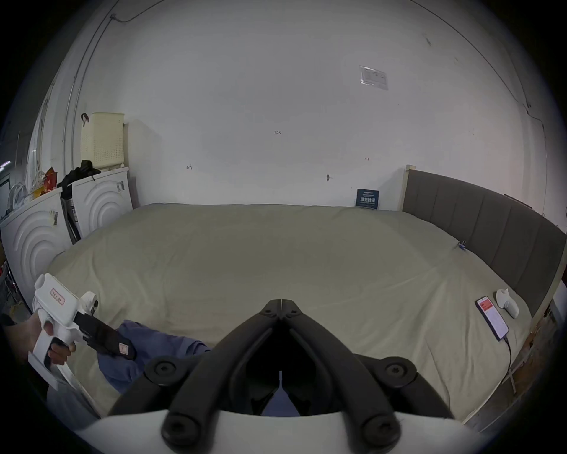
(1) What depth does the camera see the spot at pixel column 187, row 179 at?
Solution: 1073 millimeters
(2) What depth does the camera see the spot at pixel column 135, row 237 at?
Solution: 554 millimeters
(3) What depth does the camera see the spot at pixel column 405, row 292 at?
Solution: 329 millimeters
